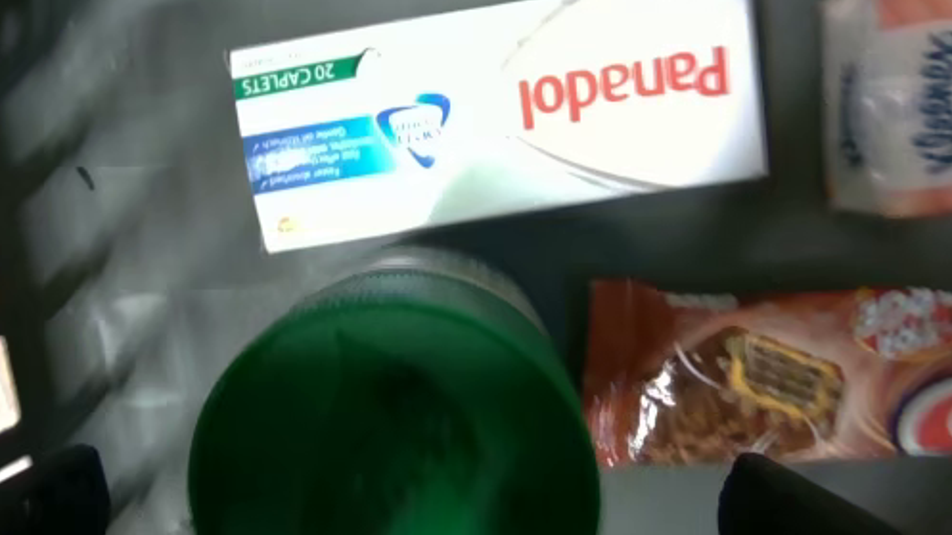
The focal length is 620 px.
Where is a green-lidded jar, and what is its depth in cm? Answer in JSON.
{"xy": [397, 470], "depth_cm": 9.0}
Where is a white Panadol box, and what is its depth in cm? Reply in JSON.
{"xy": [575, 96], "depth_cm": 14.3}
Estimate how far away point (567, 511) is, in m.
0.088
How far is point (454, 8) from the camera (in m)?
0.166
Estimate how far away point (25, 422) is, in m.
0.174
